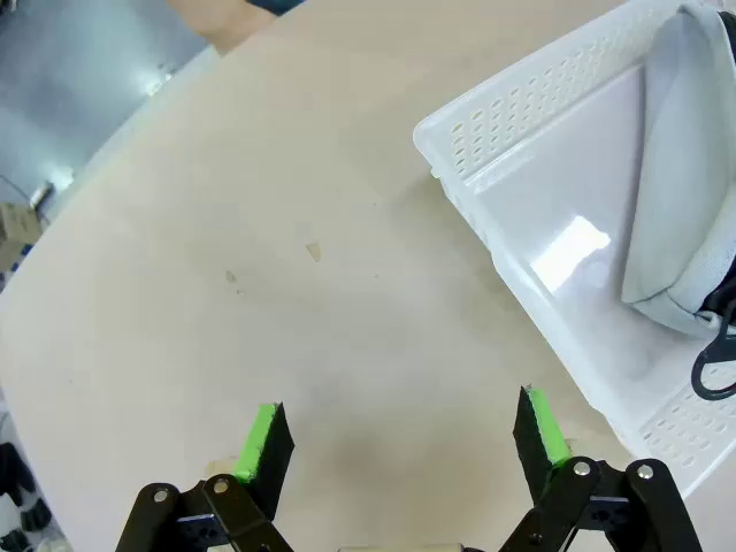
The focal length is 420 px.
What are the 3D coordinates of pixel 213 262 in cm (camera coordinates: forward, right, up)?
(27.5, -10.7, 1.4)

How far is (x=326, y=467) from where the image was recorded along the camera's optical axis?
24.3 centimetres

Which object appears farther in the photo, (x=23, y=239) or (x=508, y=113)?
(x=23, y=239)

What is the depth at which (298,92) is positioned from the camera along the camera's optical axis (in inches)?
11.09

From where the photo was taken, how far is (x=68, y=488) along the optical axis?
281 millimetres

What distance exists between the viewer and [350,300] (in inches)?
9.98

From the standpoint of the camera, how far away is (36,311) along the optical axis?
31.0cm

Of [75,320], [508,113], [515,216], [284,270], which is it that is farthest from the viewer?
[75,320]

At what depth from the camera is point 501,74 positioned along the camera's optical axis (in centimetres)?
18.0

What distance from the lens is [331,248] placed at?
26.0cm

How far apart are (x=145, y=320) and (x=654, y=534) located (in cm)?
31.7

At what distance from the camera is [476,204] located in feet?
0.572

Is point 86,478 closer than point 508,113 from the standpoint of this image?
No

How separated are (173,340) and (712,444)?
33.5 centimetres

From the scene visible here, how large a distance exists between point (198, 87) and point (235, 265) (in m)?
0.163

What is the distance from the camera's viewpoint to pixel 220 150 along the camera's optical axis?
0.287 meters

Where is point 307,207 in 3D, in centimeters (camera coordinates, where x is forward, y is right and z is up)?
(26.7, -3.9, 4.9)

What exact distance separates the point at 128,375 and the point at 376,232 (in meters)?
0.216

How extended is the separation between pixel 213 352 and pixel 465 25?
29.7 centimetres

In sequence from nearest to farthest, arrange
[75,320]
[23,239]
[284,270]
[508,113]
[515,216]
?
1. [508,113]
2. [515,216]
3. [284,270]
4. [75,320]
5. [23,239]

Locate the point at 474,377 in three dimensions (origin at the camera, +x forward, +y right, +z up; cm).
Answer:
(23.4, 6.2, -5.6)

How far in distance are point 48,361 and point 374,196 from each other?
326mm

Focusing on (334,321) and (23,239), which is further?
(23,239)
